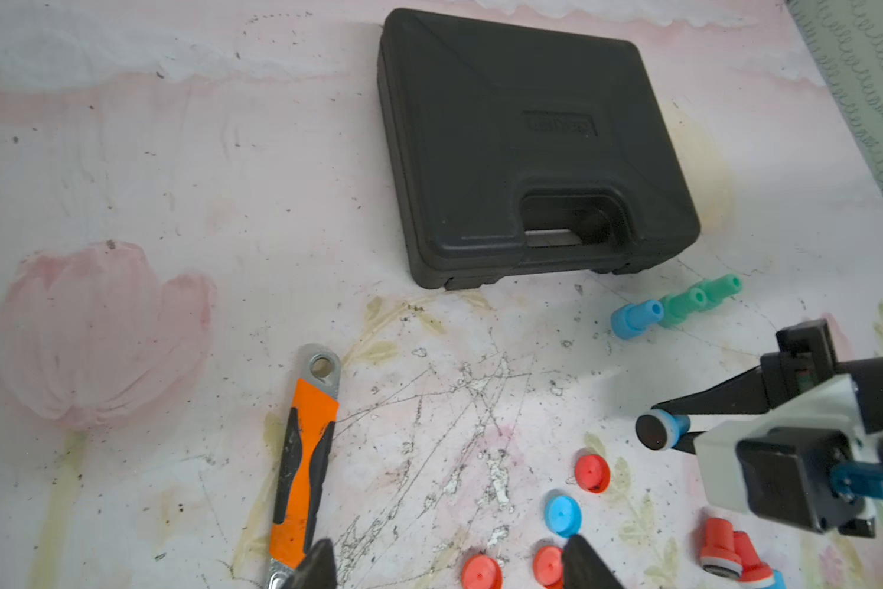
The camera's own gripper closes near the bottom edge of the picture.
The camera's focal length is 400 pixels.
Input: Relative to my fingertips, how far to the side is the orange-handled wrench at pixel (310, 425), in inches?
Output: I'd say 3 inches to the left.
Input: What's the distance from the claw tips to the black case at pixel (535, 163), in inches?
Output: It's 10 inches.
Input: Along the gripper's forward direction, how far do the fingertips have left to the orange-handled wrench, in inches?
Output: Around 5 inches to go.
